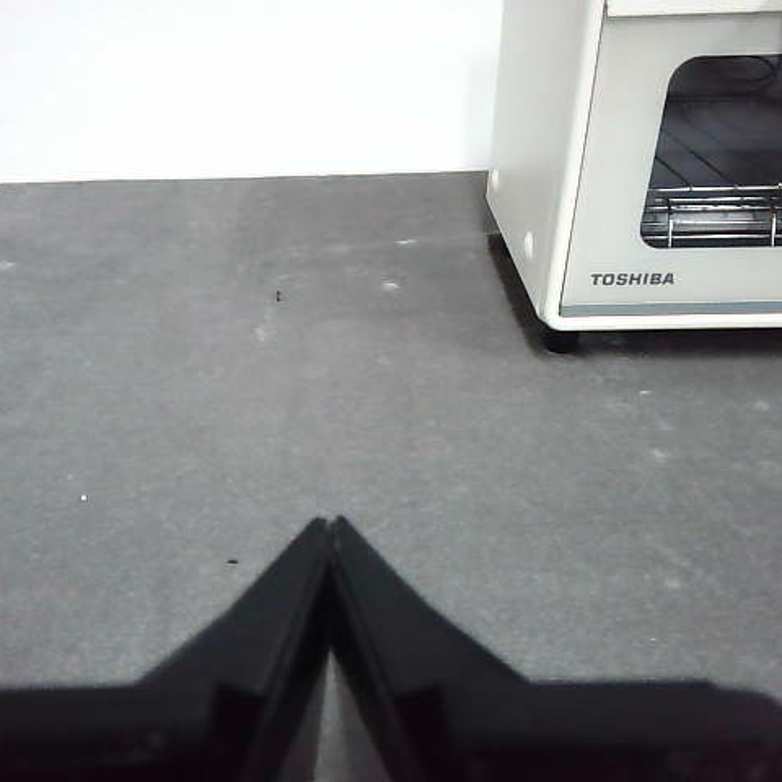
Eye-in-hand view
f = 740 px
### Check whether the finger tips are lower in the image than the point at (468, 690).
no

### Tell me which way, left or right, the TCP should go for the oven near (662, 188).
right

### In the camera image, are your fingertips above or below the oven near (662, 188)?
below

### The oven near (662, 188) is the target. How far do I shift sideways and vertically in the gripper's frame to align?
right: 15.7 cm and up: 3.9 cm

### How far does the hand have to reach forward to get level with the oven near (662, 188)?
approx. 24.7 cm

